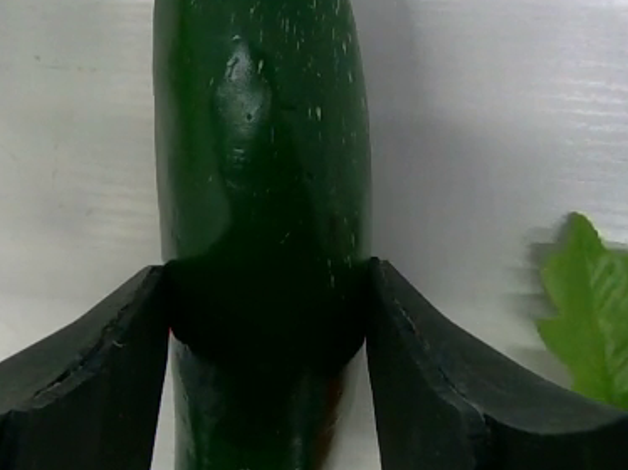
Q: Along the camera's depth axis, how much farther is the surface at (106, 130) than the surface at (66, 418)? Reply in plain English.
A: 10.5 centimeters farther.
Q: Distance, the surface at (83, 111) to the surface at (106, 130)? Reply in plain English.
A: It comes to 0.9 centimeters.
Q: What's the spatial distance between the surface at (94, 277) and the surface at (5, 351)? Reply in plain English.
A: Around 4.8 centimeters, point to point.
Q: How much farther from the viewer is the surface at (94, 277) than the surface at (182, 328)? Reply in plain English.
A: Looks like 6.0 centimeters.
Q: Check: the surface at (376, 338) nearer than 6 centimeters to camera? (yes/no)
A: No.
